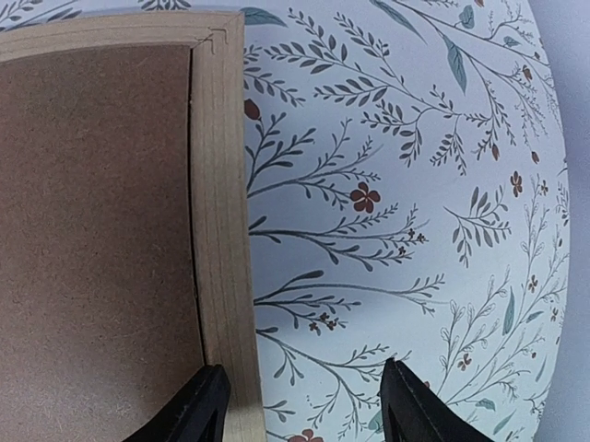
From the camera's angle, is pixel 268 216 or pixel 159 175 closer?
pixel 159 175

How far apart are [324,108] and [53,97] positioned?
115mm

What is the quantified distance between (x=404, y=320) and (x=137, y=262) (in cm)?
12.6

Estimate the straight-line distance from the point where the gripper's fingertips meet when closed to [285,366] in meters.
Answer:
0.04

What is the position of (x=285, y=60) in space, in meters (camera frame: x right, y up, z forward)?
(-0.005, 0.072, 0.129)

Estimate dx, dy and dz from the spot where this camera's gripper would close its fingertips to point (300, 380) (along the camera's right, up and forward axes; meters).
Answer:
(0.001, -0.022, 0.039)

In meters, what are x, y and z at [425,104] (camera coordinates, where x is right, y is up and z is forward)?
(0.070, 0.062, 0.154)

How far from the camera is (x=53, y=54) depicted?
0.09m

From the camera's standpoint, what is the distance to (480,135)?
0.552ft

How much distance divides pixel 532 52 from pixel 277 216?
27.6 centimetres

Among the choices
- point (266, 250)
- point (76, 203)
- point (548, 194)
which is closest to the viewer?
point (76, 203)

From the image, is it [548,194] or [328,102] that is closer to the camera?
[328,102]

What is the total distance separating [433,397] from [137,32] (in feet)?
0.52

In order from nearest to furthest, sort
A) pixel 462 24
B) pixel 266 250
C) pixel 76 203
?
pixel 76 203
pixel 266 250
pixel 462 24

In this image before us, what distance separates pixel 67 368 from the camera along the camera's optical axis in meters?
0.09

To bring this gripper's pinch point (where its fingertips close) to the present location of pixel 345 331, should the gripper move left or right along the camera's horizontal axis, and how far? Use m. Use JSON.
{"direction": "right", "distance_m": 0.021}

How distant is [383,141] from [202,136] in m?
0.09

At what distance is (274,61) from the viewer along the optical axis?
12.8cm

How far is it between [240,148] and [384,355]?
121 mm

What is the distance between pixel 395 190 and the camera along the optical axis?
5.77 inches

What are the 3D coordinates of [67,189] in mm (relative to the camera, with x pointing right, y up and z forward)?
(-82, 11, 91)

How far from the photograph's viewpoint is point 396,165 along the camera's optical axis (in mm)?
147

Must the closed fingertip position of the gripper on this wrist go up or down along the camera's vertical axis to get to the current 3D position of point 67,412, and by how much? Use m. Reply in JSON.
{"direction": "down", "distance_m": 0.027}

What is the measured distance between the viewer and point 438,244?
15.6 cm

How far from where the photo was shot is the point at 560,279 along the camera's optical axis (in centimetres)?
20.7

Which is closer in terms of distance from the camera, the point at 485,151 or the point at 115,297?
the point at 115,297

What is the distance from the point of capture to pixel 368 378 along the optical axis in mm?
143
